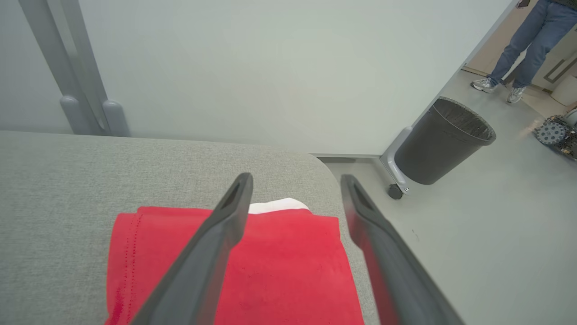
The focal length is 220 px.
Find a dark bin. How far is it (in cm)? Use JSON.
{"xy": [451, 131], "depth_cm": 77.5}
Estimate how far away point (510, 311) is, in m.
0.65
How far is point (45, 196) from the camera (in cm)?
22.5
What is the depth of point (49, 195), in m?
0.23
